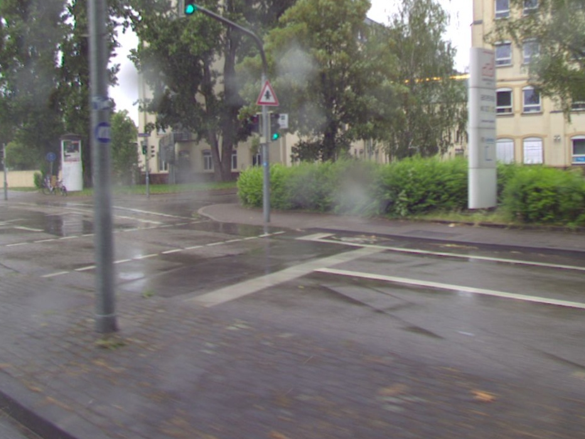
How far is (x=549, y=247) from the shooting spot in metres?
11.5

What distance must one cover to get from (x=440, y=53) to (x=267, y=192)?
2284 centimetres

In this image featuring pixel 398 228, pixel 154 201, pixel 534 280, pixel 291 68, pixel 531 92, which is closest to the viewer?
pixel 534 280

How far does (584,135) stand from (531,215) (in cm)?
3627

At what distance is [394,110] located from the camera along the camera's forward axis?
3057cm

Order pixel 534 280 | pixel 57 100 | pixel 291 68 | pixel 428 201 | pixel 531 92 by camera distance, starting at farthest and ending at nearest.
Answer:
pixel 57 100 > pixel 291 68 > pixel 531 92 > pixel 428 201 > pixel 534 280

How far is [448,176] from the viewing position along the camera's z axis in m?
16.5

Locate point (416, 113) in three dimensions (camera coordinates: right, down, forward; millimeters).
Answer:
(7487, -6233, 37270)

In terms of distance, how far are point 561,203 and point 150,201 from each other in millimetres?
28534

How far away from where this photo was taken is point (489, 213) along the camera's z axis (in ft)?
50.2

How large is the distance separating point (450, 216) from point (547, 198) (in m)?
2.67

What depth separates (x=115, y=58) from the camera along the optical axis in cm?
5256

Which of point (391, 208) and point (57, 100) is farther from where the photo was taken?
point (57, 100)

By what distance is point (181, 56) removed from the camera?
45713 mm

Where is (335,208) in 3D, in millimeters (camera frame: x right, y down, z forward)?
(1271, -340, 18479)

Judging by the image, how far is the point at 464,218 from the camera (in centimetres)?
1534

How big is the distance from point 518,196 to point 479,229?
3.71 ft

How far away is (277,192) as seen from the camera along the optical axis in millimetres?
20519

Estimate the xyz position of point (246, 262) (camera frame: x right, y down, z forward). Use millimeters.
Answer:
(-748, 671, 10300)

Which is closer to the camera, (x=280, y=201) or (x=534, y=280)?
(x=534, y=280)

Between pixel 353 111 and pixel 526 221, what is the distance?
48.8 feet

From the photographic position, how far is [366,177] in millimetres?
17769

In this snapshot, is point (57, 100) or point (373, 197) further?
point (57, 100)
